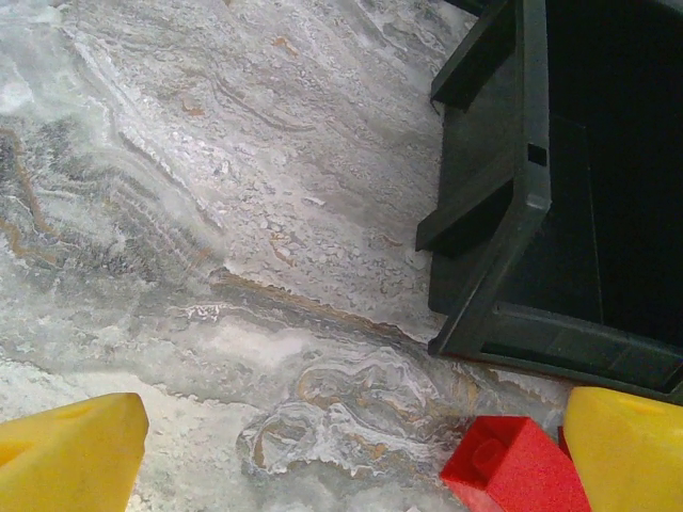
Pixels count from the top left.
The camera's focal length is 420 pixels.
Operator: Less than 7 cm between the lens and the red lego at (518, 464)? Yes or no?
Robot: No.
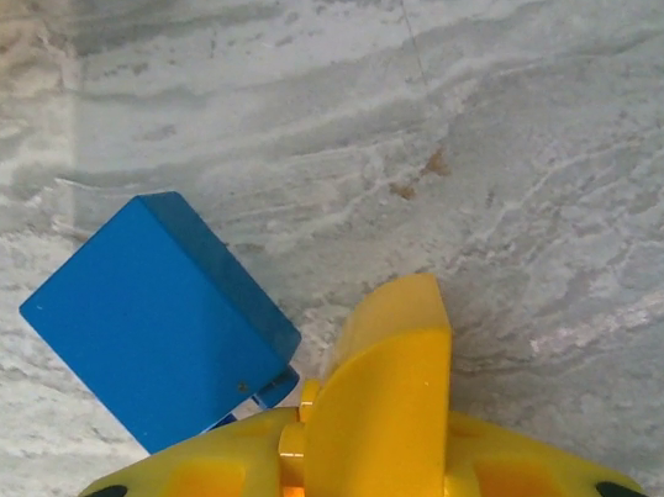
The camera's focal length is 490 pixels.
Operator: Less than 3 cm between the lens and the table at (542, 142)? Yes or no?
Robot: No.
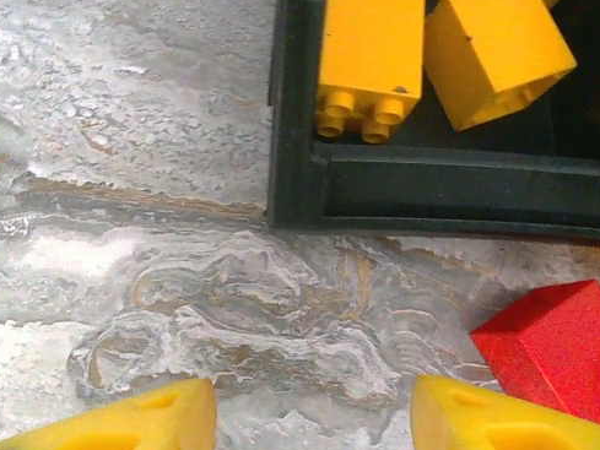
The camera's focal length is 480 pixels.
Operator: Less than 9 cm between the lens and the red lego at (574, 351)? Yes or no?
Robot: No.
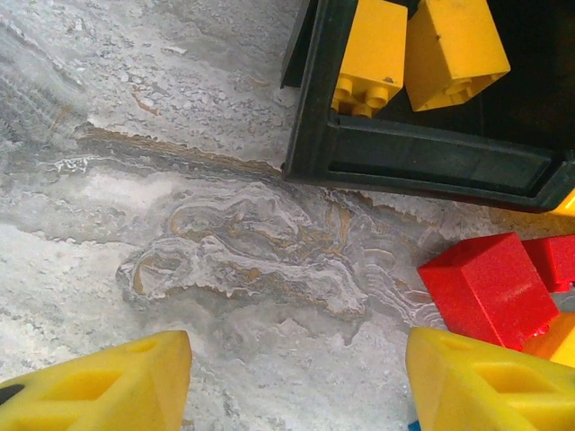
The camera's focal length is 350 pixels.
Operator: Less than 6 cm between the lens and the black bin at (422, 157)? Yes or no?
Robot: No.
